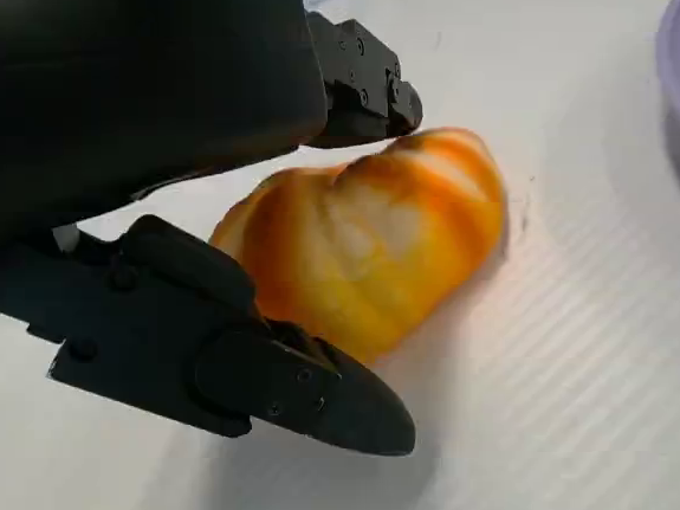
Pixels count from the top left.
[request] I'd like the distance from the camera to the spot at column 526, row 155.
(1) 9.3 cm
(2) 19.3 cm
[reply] 2
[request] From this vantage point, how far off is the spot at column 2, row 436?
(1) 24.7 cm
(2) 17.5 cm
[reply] 1
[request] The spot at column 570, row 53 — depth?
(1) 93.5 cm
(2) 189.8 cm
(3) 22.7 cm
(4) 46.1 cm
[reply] 3
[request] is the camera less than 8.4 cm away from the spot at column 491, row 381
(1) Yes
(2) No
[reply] 2
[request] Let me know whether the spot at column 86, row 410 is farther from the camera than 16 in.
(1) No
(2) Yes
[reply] 1
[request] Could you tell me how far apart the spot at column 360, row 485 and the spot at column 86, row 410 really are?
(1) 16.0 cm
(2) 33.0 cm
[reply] 1
